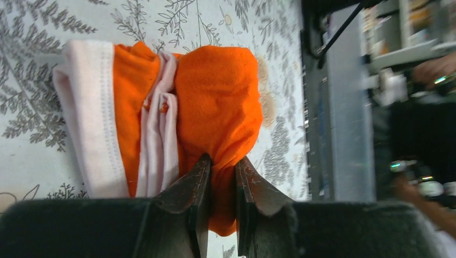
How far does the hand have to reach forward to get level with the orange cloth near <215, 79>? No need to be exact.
0.02 metres
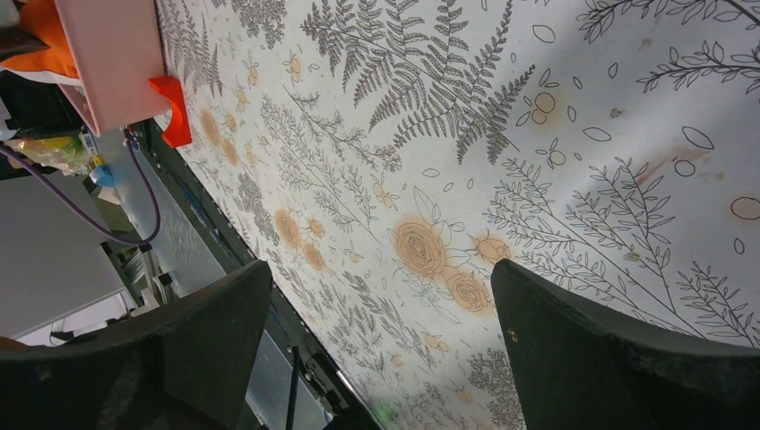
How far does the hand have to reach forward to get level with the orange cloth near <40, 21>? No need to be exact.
0.28 metres
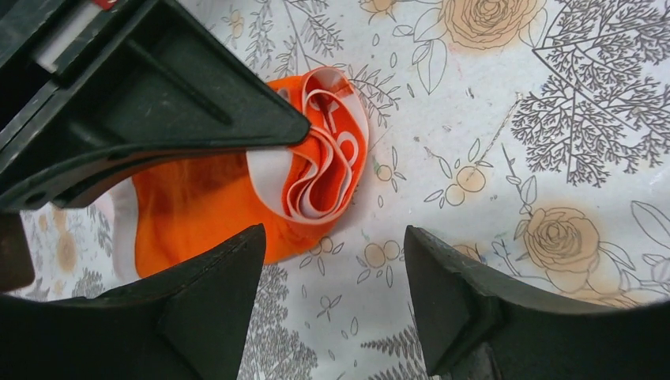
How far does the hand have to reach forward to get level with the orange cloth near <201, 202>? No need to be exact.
0.05 metres
